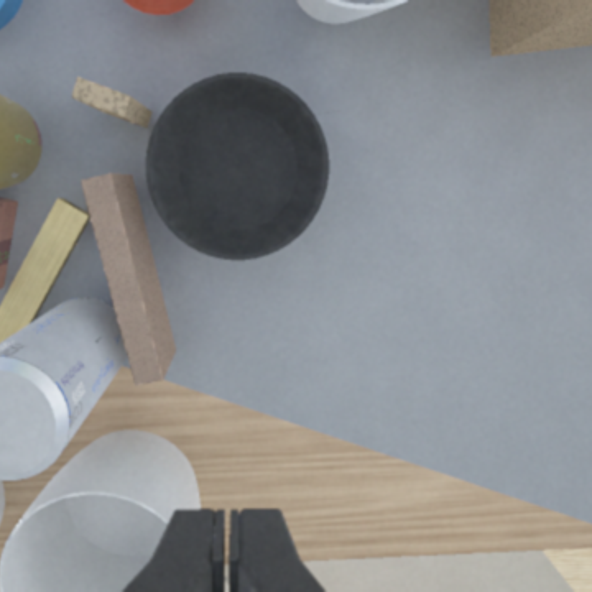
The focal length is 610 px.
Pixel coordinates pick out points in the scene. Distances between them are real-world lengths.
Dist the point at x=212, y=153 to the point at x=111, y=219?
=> 3 inches
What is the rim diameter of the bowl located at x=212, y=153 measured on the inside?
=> 4 inches
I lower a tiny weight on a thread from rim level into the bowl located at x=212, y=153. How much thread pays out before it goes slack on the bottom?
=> 1 inch
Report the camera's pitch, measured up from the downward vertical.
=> 12 deg
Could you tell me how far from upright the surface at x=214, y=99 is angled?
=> 32 deg
